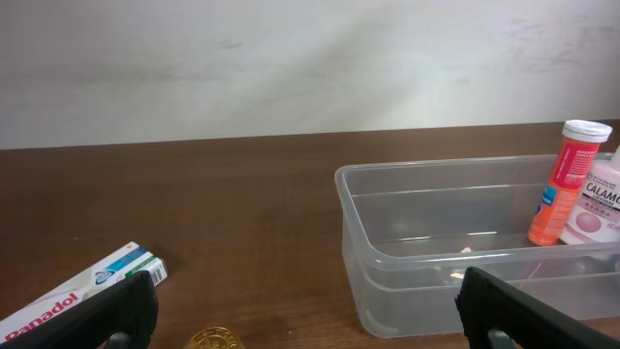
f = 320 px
> How far are you from the container at (431, 209)? Measure from the fingertips. I need it in mm. Just the number.
279
> Does the end effector have to travel left to line up with the white ribbed cap at (586, 131)?
No.
> What is the depth gap between the gripper fingertips and the box at (132, 260), along the approach direction only? I need it in mm. Just the number.
163
